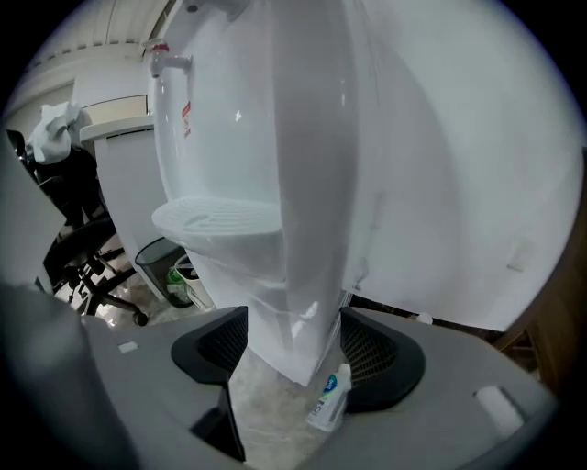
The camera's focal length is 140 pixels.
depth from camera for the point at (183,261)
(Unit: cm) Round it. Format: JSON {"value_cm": 43}
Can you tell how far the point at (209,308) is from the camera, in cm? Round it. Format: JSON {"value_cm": 39}
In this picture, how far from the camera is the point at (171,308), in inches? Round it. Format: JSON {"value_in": 17}
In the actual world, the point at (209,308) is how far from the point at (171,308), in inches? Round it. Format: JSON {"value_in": 10}
